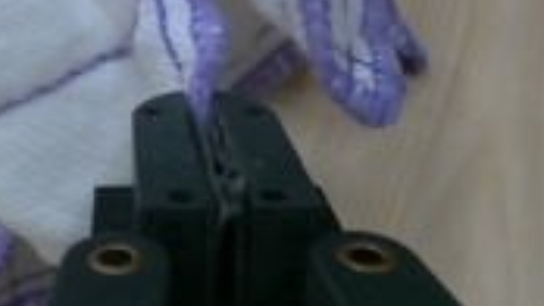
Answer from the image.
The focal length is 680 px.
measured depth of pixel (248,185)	8.3 centimetres.
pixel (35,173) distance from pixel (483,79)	13.2 centimetres.
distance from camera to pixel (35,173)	10.9 centimetres.
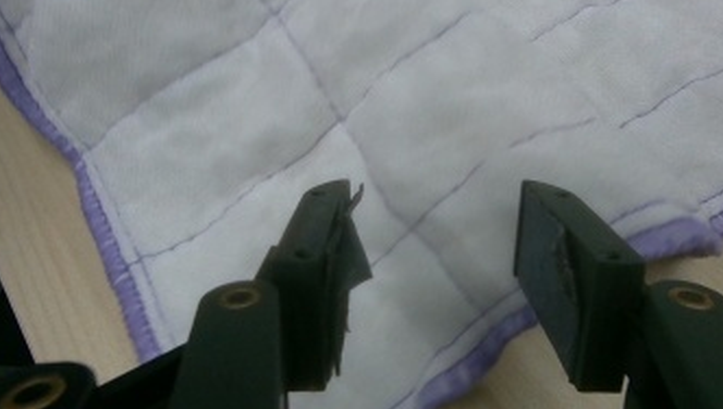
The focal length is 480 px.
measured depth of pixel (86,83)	17.1 centimetres.
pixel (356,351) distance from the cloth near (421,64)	9.2 centimetres.
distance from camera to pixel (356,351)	13.2 centimetres.
